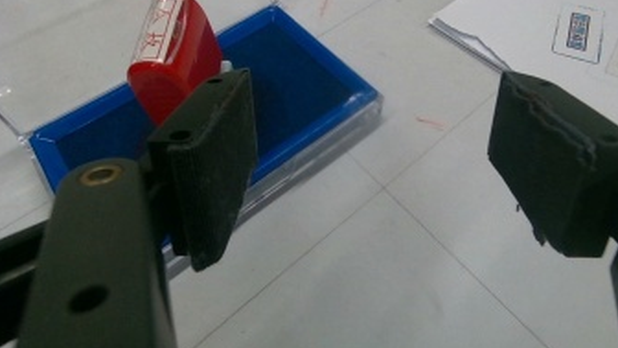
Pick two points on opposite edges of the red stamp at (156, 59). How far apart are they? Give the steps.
Actual size ~ 3.9 cm
Edges: (129, 83), (206, 16)
Apparent size = sqrt((206 - 129)**2 + (83 - 16)**2) = 102 px
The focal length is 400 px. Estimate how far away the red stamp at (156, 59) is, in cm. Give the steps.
Distance from the camera = focal length * actual size / apparent size = 400 * 3.9 / 102 = 15.3 cm
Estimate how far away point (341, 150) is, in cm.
18.5
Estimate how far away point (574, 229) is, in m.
0.082
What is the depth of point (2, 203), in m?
0.171
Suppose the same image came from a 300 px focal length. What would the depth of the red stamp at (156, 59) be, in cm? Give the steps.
Distance from the camera = focal length * actual size / apparent size = 300 * 3.9 / 102 = 11.5 cm
